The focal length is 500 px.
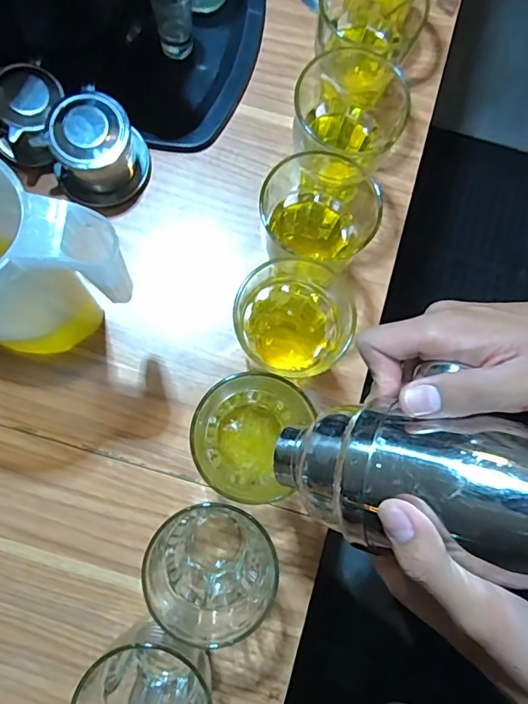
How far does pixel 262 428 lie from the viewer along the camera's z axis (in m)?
0.424

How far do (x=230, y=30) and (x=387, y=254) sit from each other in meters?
0.287

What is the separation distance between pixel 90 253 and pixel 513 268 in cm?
158.2

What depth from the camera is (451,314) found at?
26.6 centimetres

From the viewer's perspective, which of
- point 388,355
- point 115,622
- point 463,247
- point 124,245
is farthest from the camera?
point 463,247

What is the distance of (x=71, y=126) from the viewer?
1.429 ft

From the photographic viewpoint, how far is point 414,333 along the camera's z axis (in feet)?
0.877

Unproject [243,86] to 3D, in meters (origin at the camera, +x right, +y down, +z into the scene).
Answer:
(-0.022, -0.274, 0.522)

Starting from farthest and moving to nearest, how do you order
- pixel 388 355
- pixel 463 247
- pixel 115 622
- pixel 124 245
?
1. pixel 463 247
2. pixel 124 245
3. pixel 115 622
4. pixel 388 355

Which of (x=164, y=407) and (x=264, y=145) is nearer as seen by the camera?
(x=164, y=407)

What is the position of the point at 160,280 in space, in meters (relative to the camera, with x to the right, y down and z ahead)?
(-0.101, -0.069, 0.482)

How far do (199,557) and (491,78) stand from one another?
6.415 feet

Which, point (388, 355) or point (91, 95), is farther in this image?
point (91, 95)

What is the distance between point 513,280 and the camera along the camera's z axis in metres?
1.575

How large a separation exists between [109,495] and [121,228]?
255mm

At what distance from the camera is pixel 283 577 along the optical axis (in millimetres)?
442

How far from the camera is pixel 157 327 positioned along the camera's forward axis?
475 mm

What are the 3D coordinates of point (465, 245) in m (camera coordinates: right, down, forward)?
(0.627, -0.330, 1.601)

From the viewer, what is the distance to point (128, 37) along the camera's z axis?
544 mm

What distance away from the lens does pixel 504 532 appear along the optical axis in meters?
0.223

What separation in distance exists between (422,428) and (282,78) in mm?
436

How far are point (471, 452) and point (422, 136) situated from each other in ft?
1.314
